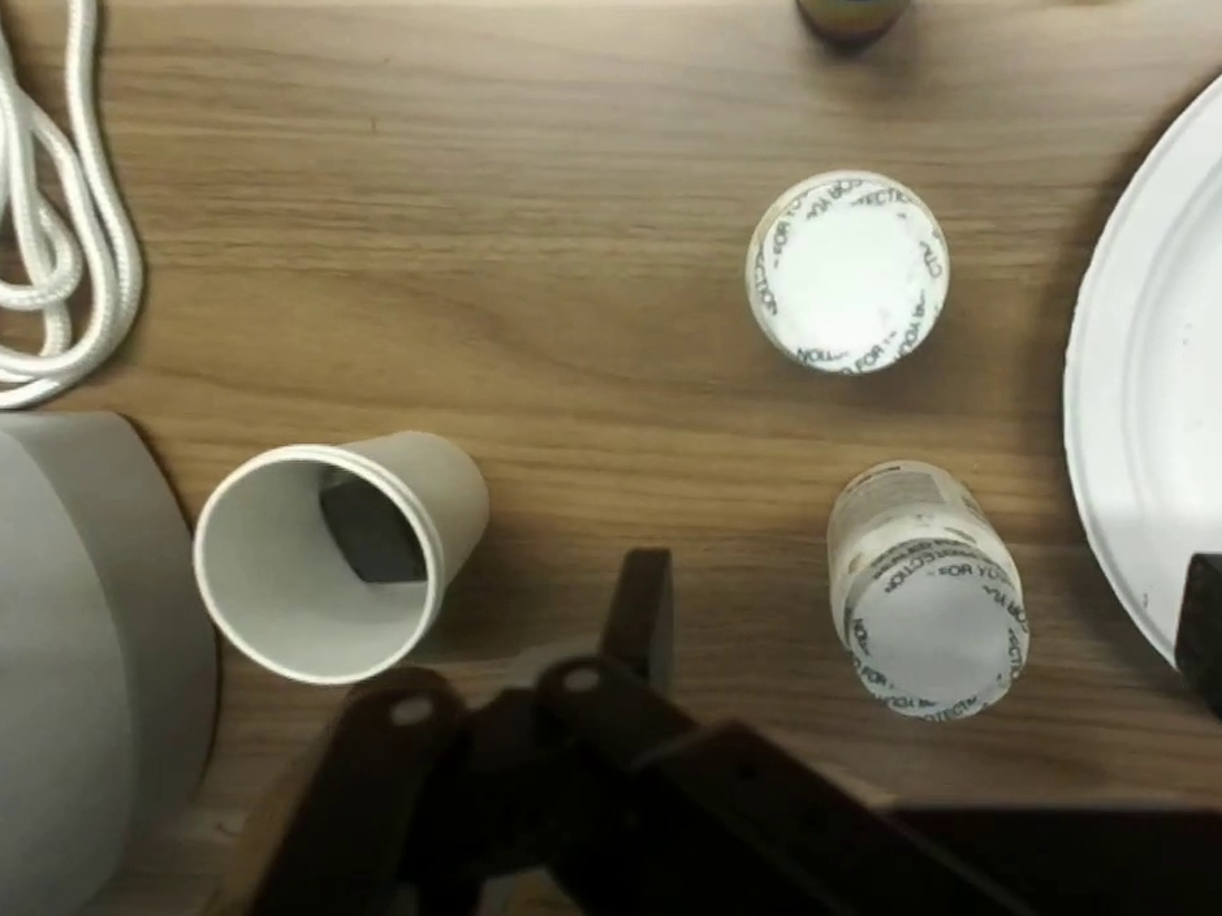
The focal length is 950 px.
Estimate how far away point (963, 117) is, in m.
0.266
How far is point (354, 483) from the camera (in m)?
0.282
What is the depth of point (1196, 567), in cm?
15.5
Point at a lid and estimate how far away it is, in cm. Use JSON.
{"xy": [846, 256], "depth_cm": 19.4}
